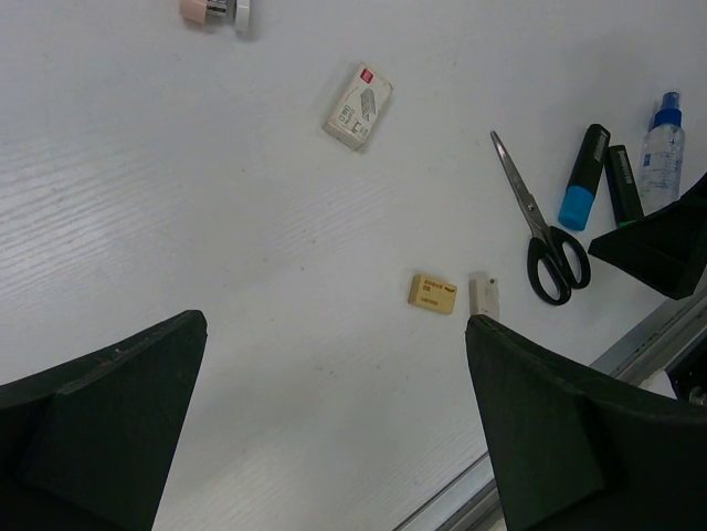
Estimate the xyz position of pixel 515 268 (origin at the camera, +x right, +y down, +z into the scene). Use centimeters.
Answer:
(13.8, -0.3, 35.8)

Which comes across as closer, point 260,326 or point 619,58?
point 260,326

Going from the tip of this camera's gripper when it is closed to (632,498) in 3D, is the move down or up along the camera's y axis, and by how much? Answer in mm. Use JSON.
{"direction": "down", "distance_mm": 17}

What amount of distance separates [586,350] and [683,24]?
38.6 centimetres

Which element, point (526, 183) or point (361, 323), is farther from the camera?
point (526, 183)

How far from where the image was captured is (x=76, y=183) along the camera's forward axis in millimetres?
244

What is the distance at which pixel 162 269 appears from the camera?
25.8 cm

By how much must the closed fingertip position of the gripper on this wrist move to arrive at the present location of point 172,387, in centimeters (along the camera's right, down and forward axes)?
(-4.6, 1.7, -2.5)

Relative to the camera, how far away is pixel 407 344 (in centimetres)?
31.5

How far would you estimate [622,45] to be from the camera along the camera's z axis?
1.414 ft

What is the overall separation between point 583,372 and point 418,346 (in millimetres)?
228

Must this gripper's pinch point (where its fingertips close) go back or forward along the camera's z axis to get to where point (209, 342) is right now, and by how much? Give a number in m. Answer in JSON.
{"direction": "forward", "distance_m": 0.115}

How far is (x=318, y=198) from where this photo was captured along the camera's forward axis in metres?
0.298

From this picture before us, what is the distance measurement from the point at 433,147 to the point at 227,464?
0.267m

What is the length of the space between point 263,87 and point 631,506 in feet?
0.962

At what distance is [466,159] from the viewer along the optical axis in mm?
348

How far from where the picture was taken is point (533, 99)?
14.97 inches

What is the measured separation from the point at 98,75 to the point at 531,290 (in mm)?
348

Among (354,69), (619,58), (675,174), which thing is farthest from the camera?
(619,58)

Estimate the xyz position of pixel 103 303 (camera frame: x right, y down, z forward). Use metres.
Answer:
(-0.141, 0.018, 0.245)

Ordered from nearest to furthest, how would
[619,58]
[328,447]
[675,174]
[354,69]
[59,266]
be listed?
[59,266], [328,447], [354,69], [675,174], [619,58]

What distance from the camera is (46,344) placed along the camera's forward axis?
23.3 cm

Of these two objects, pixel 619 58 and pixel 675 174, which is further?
pixel 619 58

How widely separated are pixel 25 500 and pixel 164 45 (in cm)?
27.4

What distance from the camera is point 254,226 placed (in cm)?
28.1

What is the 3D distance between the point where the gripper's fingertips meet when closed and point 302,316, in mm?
141

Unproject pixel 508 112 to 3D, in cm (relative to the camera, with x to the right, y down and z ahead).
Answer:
(13.7, -13.7, 36.9)
